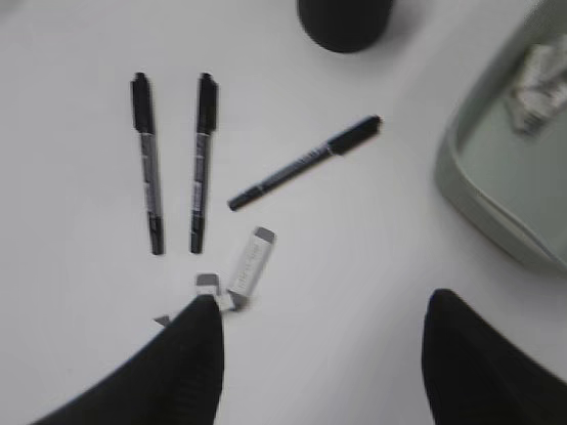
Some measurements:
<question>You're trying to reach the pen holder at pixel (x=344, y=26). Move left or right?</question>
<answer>right</answer>
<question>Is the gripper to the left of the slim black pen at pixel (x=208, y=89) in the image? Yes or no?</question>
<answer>no</answer>
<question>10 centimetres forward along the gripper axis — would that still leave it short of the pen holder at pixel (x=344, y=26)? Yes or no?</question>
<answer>yes</answer>
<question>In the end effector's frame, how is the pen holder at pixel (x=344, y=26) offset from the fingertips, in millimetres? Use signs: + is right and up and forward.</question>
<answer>(21, 54, 307)</answer>
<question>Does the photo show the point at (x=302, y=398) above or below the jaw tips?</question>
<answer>below</answer>
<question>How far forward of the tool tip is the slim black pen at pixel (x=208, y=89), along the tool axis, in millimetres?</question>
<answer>304</answer>
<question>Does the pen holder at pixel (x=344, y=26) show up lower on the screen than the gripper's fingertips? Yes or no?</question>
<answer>no</answer>
